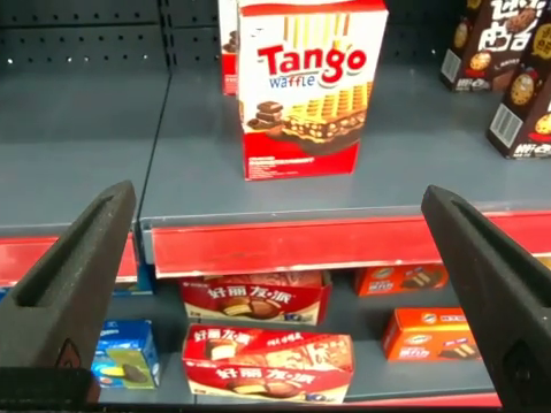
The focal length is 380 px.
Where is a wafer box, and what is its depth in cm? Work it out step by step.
Position in the image: (308, 84)
Edge pixels: (237, 89), (372, 89)
Span in pixels = 372 - 237 = 135 px
Real span ~ 10.0 cm
Depth = focal length * real span / span in pixels = 380 * 10.0 / 135 = 28.1 cm
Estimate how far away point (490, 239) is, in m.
0.10
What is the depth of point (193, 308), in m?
0.64
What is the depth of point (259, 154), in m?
0.31
